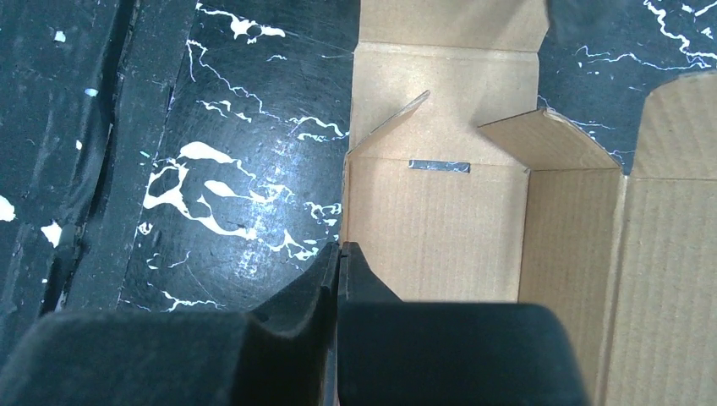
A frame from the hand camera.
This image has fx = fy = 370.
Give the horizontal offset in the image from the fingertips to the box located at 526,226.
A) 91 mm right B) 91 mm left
A)
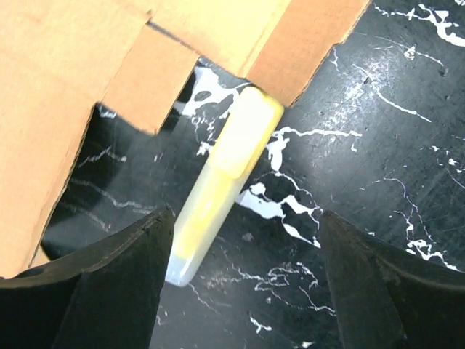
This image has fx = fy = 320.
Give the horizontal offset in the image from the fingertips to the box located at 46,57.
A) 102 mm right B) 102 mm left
B)
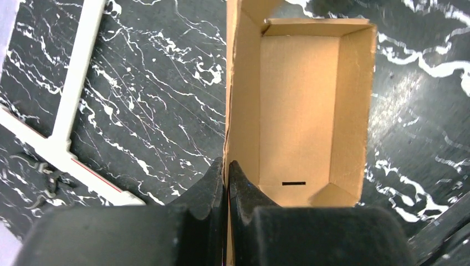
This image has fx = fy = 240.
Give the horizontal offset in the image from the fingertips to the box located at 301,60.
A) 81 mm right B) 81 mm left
A)
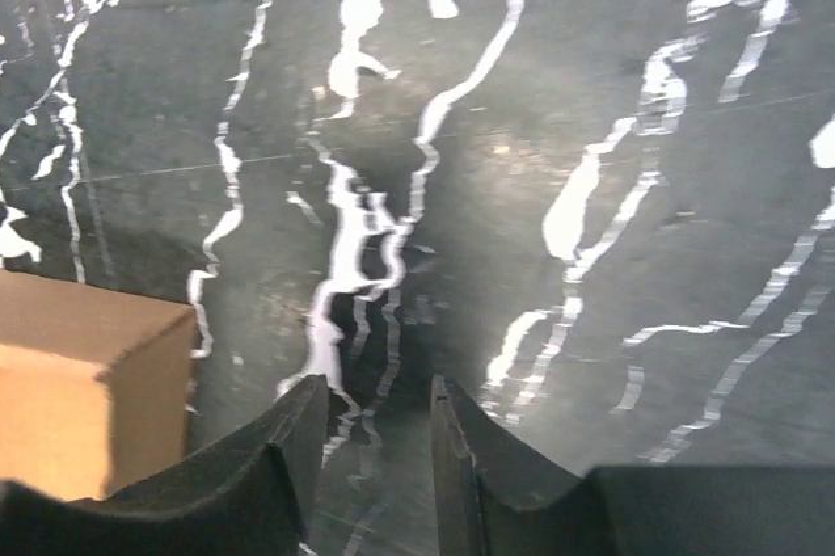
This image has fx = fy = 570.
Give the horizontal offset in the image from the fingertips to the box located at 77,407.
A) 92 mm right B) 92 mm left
B)
